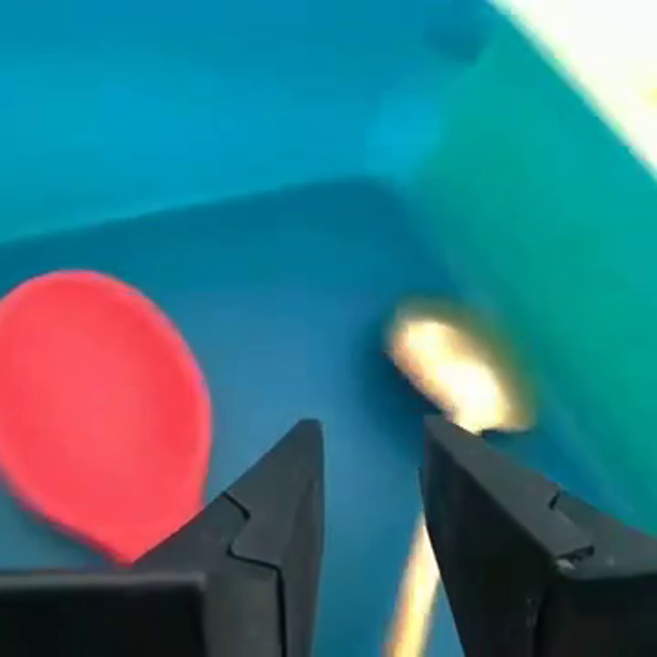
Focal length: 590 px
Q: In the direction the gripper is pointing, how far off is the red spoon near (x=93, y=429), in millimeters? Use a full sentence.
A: The approach depth from the fingertips to the red spoon near (x=93, y=429) is about 23mm.
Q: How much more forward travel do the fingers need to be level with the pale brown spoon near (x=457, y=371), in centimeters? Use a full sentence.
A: The axial distance from the jaws to the pale brown spoon near (x=457, y=371) is 4.9cm.
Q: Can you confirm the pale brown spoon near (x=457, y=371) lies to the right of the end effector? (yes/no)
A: yes
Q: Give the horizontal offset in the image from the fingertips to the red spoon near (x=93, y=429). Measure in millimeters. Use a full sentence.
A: The off-center distance of the red spoon near (x=93, y=429) from the gripper centerline is 60mm left.
